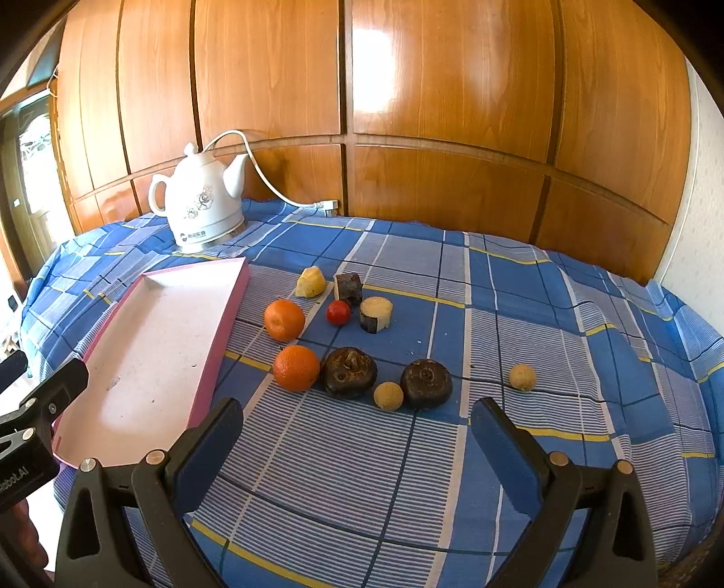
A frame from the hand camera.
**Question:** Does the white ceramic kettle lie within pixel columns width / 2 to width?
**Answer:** no

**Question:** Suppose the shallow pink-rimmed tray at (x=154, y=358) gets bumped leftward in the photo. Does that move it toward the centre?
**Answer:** no

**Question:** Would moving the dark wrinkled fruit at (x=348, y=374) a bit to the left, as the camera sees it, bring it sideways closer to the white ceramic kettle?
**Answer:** yes

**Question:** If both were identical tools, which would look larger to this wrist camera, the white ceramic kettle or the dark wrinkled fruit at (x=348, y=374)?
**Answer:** the dark wrinkled fruit

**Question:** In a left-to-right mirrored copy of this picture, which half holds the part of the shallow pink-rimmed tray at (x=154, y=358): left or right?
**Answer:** right

